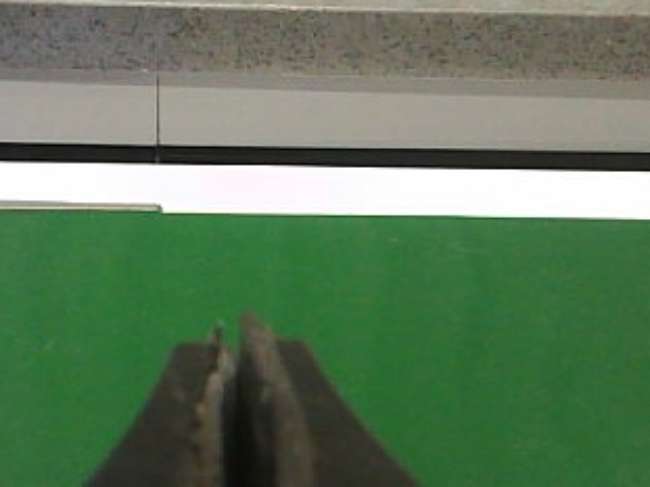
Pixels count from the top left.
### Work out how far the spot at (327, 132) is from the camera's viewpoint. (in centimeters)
approx. 59.5 centimeters

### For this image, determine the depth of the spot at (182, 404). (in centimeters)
approx. 10.3 centimeters

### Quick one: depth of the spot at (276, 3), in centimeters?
approx. 54.6 centimeters

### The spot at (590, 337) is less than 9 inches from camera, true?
no

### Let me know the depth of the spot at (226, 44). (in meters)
approx. 0.549 meters

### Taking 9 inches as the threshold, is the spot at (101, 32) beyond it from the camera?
yes

